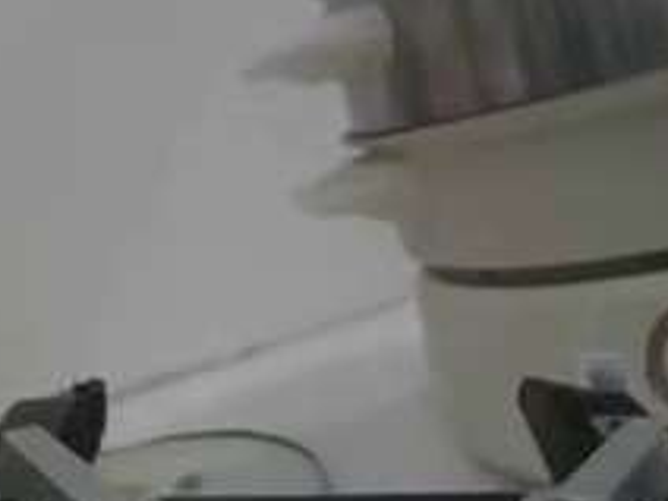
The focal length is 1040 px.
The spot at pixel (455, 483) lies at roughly 18.6 in from the camera.
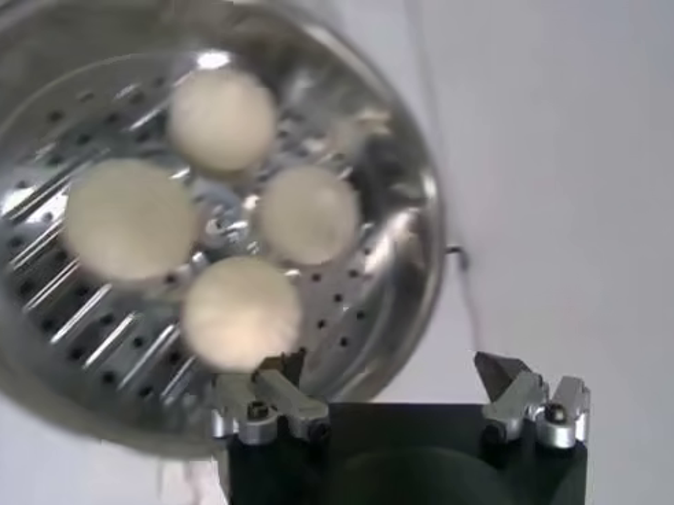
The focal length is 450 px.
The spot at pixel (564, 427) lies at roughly 5.5 in from the camera.
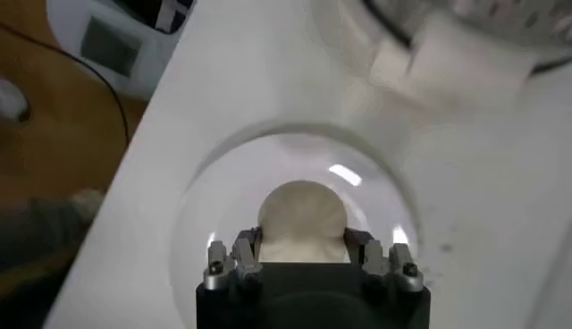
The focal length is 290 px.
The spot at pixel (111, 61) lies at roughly 34.1 in from the camera.
